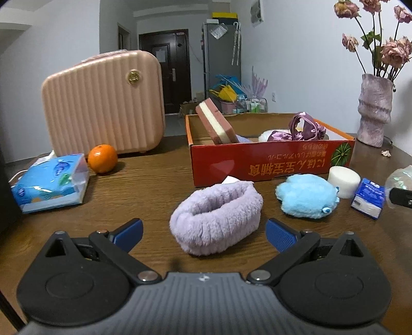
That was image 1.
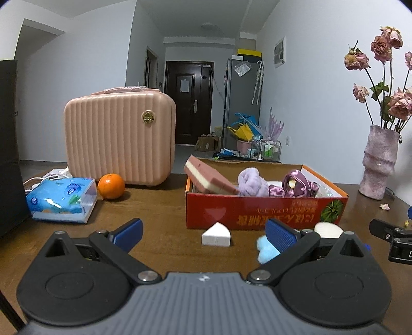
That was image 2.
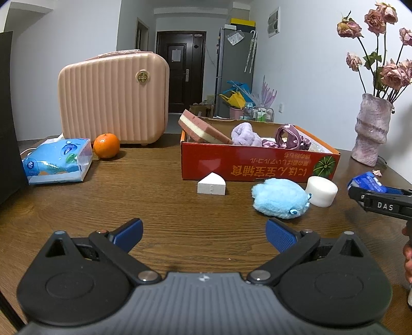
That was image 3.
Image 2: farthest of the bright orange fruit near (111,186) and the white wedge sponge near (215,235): the bright orange fruit
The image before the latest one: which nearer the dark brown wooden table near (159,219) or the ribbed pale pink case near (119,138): the dark brown wooden table
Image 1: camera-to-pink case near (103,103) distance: 14.1 in
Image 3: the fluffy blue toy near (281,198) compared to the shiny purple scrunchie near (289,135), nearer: the fluffy blue toy
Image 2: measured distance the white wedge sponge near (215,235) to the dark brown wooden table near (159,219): 4.8 in
